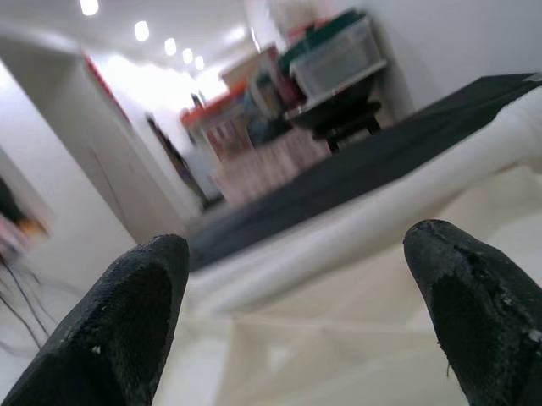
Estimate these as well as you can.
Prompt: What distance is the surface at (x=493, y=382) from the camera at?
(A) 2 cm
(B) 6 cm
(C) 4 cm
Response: (B) 6 cm

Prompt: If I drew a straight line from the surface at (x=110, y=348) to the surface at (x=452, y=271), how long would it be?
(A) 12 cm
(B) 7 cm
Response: (B) 7 cm

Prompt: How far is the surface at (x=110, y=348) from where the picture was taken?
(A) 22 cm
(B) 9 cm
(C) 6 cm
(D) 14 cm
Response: (C) 6 cm

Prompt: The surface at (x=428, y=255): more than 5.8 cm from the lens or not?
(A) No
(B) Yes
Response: (B) Yes

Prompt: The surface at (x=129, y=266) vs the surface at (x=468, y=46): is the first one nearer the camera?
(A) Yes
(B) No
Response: (A) Yes

